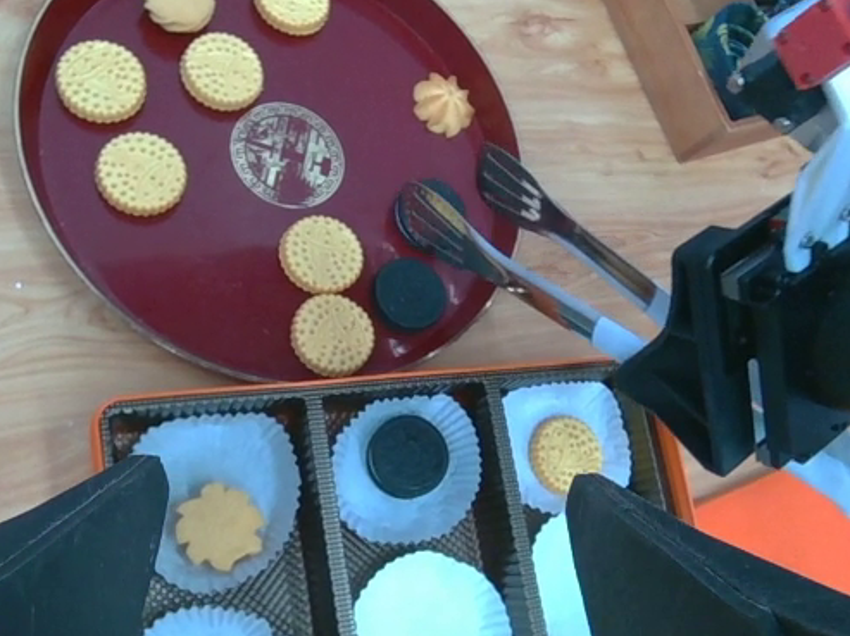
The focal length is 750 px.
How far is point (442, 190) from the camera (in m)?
0.478
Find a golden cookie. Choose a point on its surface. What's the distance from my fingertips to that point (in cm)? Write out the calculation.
Where the fingertips would meet: at (363, 481), depth ≈ 14.9 cm
Golden cookie: at (97, 71), depth ≈ 41.1 cm
Forward = object depth - fingertip depth = 41.1 - 14.9 = 26.2 cm
Right of the fingertips ≈ -14.9 cm
Down from the fingertips ≈ -19.5 cm
Total distance = √(forward² + right² + down²) = √(26.2² + (-14.9)² + (-19.5)²) = 35.9 cm
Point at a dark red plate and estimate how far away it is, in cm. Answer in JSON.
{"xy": [330, 140], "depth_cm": 46.3}
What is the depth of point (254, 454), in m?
0.393
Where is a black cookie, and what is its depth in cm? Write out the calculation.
Position in the image: (406, 457)
Edges: (388, 419), (425, 493)
Apparent size = √((425 - 388)² + (493 - 419)²) = 83 px
Real size ≈ 4.6 cm
Distance = focal length × real size / apparent size = 750 × 4.6 / 83 = 41.6 cm
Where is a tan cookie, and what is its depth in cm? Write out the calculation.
Position in the image: (218, 519)
Edges: (186, 549), (252, 505)
Apparent size = √((252 - 186)² + (549 - 505)²) = 79 px
Real size ≈ 3.9 cm
Distance = focal length × real size / apparent size = 750 × 3.9 / 79 = 37.0 cm
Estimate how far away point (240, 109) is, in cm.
44.5
